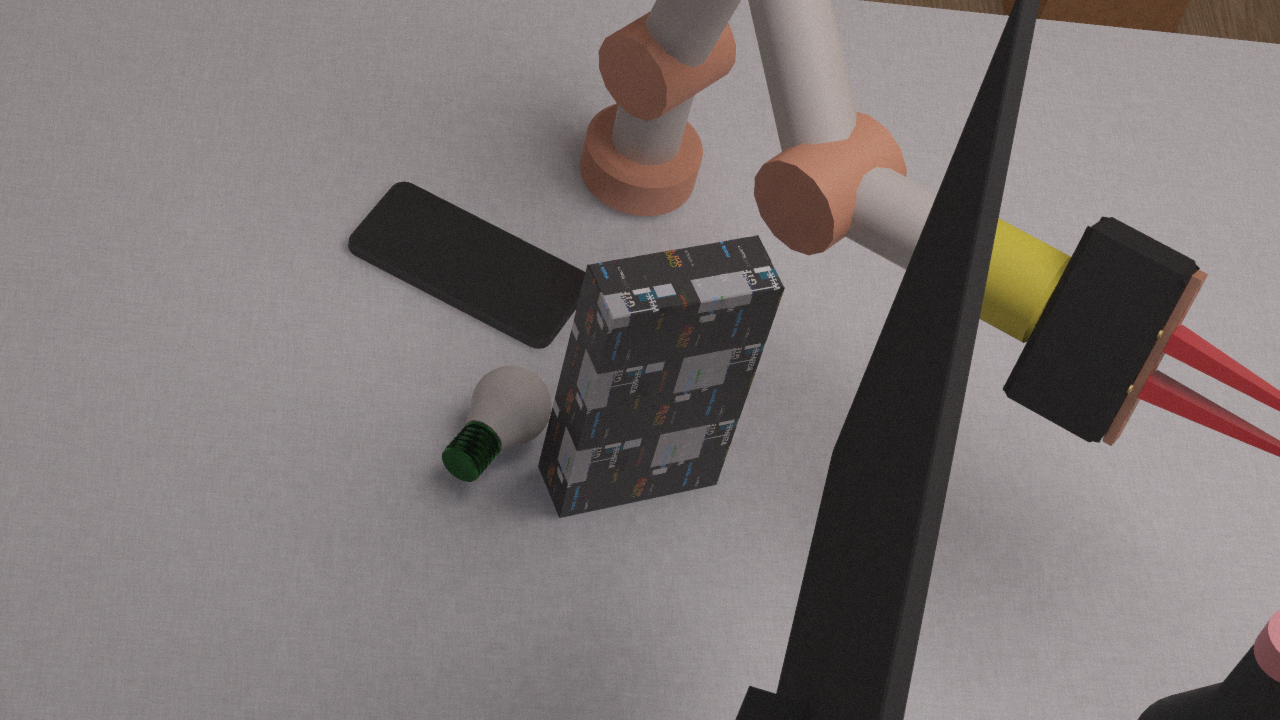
Prompt: Is the bulb at x=498, y=420 out past 3 feet from the camera?
Response: Yes.

Prompt: Depth of the box at x=657, y=373 from the viewer? A rough figure will do.
Response: 4 feet from the camera.

Prompt: Pixel x=953, y=391 is how far from the camera? A rough figure will do.
Response: Maybe 3 feet.

Prompt: Tell me how far into the scene the phone at x=469, y=264 sits, measured from the camera. A rough figure will do.
Response: Its depth is about 5 feet.

Prompt: Which of the two, pixel x=489, y=284 or pixel x=1027, y=289, is further from the camera?
Response: Pixel x=489, y=284 is more distant.

Prompt: Find the distance between pixel x=625, y=352 and the camera. A rough figure will do.
Response: The depth is 4 feet.

Prompt: From the camera, how far is pixel x=886, y=214? A rough figure will do.
Response: Around 4 feet.

